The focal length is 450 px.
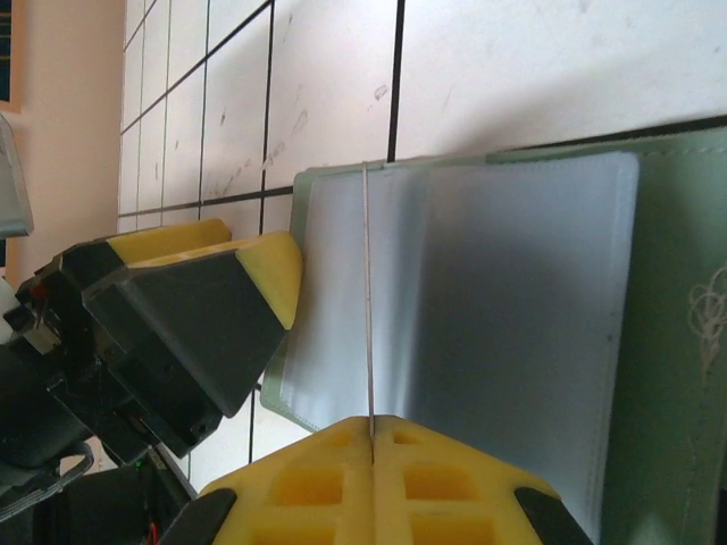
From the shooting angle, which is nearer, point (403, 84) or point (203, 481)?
point (403, 84)

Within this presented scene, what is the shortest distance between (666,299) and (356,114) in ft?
0.404

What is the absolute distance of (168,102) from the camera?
377mm

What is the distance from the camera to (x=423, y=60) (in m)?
0.142

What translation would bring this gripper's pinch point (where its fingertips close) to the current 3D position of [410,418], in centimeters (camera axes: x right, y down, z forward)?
(1.2, 0.6, 3.7)

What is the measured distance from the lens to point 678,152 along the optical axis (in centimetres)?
8.4

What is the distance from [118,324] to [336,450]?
0.298 ft

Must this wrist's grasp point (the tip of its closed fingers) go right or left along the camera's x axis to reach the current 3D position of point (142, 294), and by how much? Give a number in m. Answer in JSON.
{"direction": "left", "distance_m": 0.067}

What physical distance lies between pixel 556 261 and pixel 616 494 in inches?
1.96

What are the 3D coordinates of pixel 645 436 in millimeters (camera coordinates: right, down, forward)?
(56, 31, 88)

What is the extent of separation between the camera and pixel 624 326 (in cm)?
9.1

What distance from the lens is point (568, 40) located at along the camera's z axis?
104mm

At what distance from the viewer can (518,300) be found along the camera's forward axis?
0.332 feet

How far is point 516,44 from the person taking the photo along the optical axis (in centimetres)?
11.5

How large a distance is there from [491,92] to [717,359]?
0.270 feet

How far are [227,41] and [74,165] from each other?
0.406 meters

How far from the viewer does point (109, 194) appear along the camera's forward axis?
0.583m

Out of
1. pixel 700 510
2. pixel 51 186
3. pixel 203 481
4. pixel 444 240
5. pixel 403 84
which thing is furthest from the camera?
pixel 51 186

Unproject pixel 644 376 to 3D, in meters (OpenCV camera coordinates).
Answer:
(0.056, 0.020, 0.088)

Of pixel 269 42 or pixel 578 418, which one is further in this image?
pixel 269 42

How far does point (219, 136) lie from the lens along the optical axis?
0.281 meters

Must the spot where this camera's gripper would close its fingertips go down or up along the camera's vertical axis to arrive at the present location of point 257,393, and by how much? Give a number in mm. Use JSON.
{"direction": "down", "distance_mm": 26}

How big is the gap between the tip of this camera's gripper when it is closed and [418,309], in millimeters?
45

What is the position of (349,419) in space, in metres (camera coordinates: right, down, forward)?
(-0.003, 0.028, 0.087)

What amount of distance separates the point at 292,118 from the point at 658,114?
0.155 meters

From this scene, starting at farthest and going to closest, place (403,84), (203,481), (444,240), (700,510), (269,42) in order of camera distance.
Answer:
1. (203,481)
2. (269,42)
3. (403,84)
4. (444,240)
5. (700,510)

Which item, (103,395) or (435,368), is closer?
(435,368)
